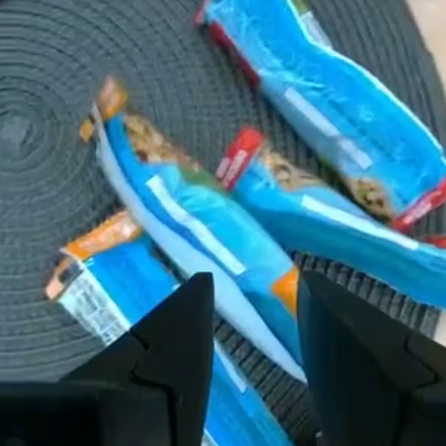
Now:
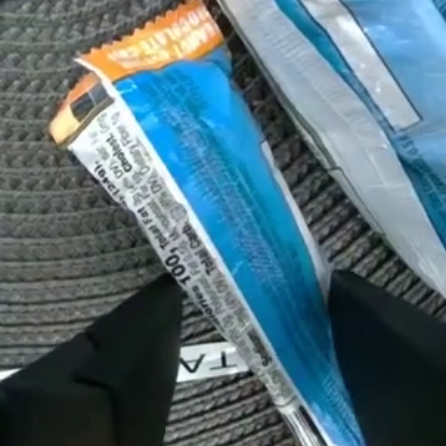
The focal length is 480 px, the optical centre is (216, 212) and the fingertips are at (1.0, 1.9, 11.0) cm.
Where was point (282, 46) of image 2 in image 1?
[167, 235]
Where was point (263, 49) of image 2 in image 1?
[157, 239]
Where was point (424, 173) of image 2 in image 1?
[258, 298]
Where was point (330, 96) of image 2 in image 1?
[196, 261]
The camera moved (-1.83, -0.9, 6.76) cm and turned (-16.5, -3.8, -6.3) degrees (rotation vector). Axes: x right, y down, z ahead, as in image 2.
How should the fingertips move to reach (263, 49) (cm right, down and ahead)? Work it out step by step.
In image 1: (157, 239)
Lens distortion: small
Corrected for the turn = (157, 239) rotated by (16.5, 3.8, 6.3) degrees = (193, 94)
Shift in x = 193 - 263 = -70 px
Pixels from centre = 193 - 216 = -23 px
Depth = (focal length * move right - pixels from centre * move ahead) / shift = (480 * (-1.83) - (-23) * 6.76) / (-70) = (-878.4 - (-155.48)) / (-70) = -722.92 / (-70) = 10.3 cm
Right of the camera = (x - centre x) * depth / focal length = (263 - 216) * 10.3 / 480 = 1.0 cm
Down from the camera = (y - centre y) * depth / focal length = (49 - 212) * 10.3 / 480 = -3.5 cm
Offset = (right, down, depth) - fingertips = (1.0, -3.5, 10.3) - (1.0, 1.9, 11.0) = (0.0, -5.4, -0.7) cm
Would closing now pinch that exact spot? no
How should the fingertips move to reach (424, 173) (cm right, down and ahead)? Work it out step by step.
In image 1: (258, 298)
Lens distortion: small
Corrected for the turn = (258, 298) rotated by (16.5, 3.8, 6.3) degrees = (288, 165)
Shift in x = 288 - 424 = -136 px
Pixels from centre = 288 - 216 = 72 px
Depth = (focal length * move right - pixels from centre * move ahead) / shift = (480 * (-1.83) - 72 * 6.76) / (-136) = (-878.4 - 486.72) / (-136) = -1365.12 / (-136) = 10.0 cm
Right of the camera = (x - centre x) * depth / focal length = (424 - 216) * 10.0 / 480 = 4.3 cm
Down from the camera = (y - centre y) * depth / focal length = (173 - 212) * 10.0 / 480 = -0.8 cm
Offset = (right, down, depth) - fingertips = (4.3, -0.8, 10.0) - (1.0, 1.9, 11.0) = (3.3, -2.7, -1.0) cm
Would closing now pinch that exact spot? no
